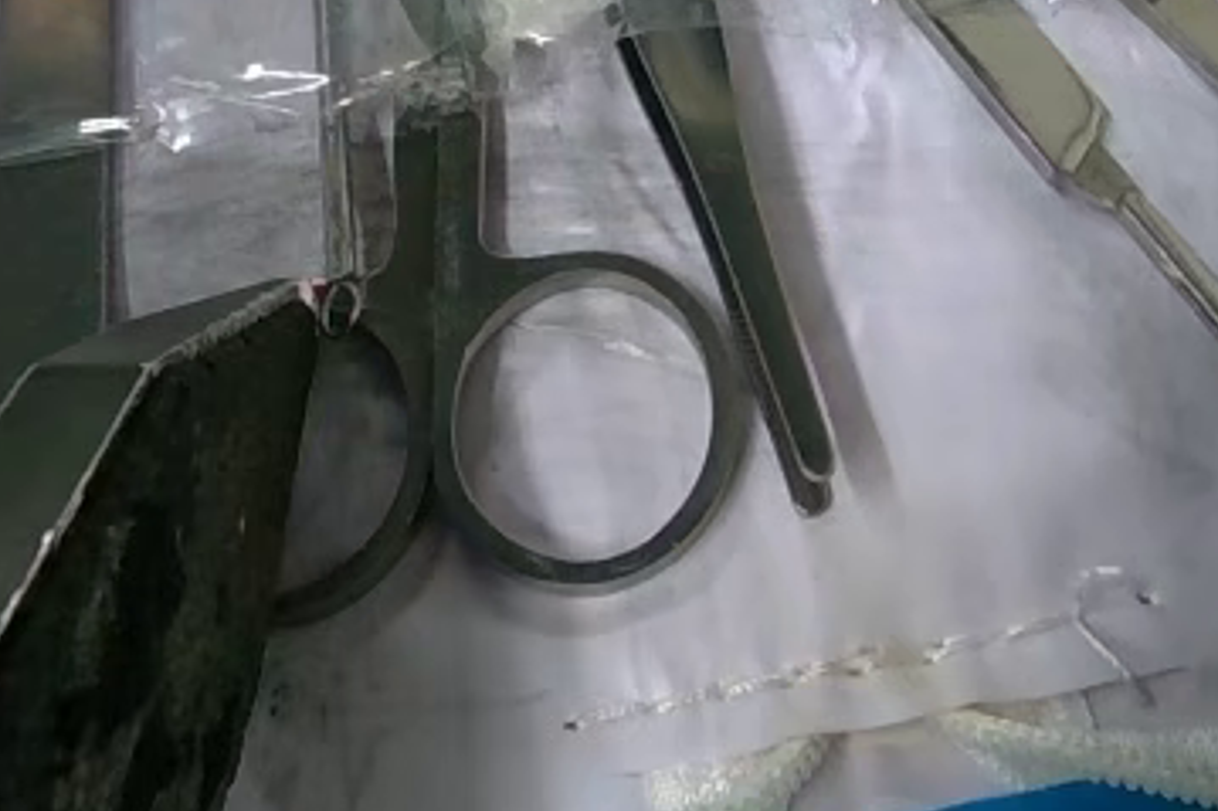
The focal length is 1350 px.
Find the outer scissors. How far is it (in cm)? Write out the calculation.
Location: (442, 290)
Endpoints: (353, 292), (729, 352)
Size in pixels = sqrt((729 - 353)^2 + (352 - 292)^2) = 381 px
True size ≈ 2.9 cm
Distance = focal length * true size / size in pixels = 1350 * 2.9 / 381 = 10.3 cm
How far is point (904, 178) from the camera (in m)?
0.105
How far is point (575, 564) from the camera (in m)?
0.090
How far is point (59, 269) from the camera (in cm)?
10.3
